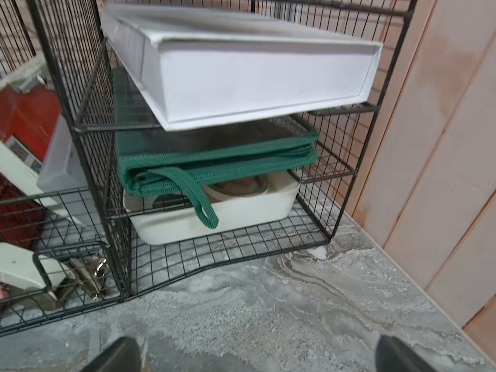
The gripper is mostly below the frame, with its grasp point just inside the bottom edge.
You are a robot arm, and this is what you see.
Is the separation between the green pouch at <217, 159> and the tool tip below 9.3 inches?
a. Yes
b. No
a
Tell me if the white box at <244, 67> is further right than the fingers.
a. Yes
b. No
b
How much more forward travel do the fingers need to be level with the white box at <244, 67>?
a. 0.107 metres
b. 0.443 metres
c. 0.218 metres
a
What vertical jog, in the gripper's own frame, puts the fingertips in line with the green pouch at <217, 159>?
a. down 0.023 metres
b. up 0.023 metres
b
